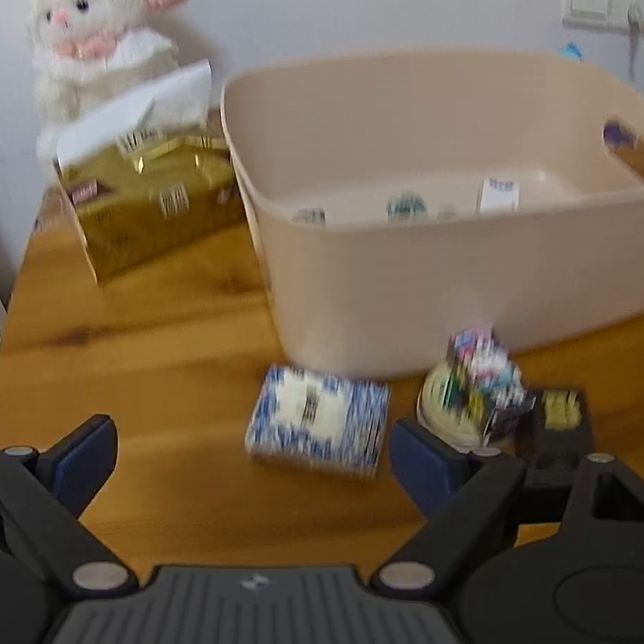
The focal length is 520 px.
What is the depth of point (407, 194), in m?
0.41
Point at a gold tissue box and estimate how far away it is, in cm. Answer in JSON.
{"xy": [150, 200], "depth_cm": 35.7}
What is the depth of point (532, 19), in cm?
55.1
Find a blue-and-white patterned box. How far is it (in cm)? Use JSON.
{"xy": [318, 424], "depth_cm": 24.8}
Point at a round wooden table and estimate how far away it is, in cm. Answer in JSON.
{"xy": [150, 347], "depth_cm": 32.7}
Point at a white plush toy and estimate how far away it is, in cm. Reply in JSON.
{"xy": [101, 32], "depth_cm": 40.9}
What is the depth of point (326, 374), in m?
0.27
